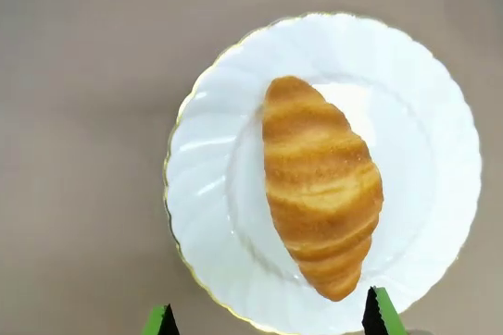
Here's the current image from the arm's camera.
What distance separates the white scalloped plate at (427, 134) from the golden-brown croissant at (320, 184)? About 98 mm
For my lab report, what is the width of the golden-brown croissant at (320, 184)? About 69 mm
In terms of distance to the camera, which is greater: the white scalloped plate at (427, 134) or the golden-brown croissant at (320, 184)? The white scalloped plate
